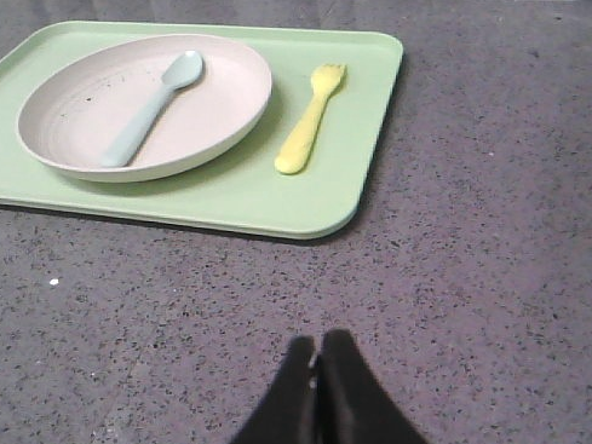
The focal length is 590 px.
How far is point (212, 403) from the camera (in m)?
0.299
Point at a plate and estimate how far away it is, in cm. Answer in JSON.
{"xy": [72, 117], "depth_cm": 49.5}
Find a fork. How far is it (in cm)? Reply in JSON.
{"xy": [327, 78], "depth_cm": 50.7}
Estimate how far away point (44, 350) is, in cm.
33.2
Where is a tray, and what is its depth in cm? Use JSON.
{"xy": [236, 192], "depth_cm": 41.6}
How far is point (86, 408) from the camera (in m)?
0.303
